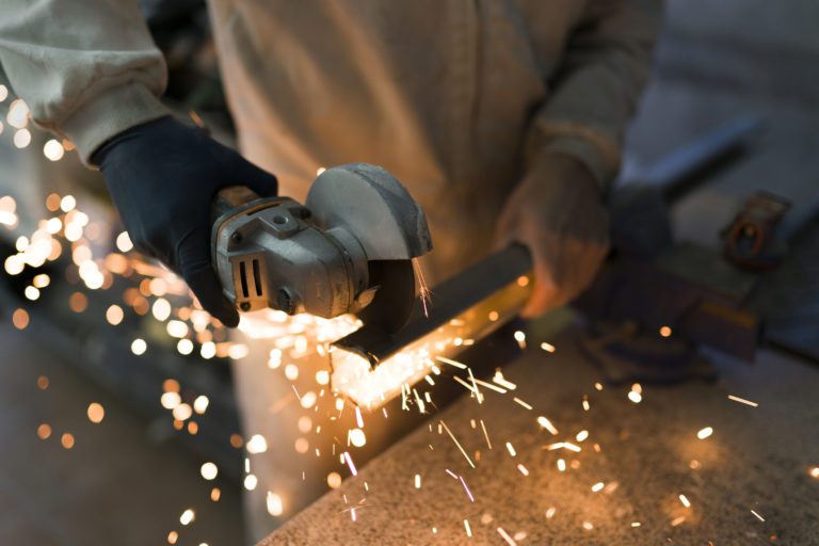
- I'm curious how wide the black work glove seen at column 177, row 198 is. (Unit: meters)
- 0.115 meters.
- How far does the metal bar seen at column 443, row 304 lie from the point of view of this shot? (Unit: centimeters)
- 95.1 centimeters.
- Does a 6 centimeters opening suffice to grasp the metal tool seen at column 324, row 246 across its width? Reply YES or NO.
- NO.
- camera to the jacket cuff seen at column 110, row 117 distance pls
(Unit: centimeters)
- 90.1 centimeters.
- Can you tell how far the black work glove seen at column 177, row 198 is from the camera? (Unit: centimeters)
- 85.1 centimeters.
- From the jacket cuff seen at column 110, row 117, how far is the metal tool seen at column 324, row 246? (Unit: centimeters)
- 23.7 centimeters.
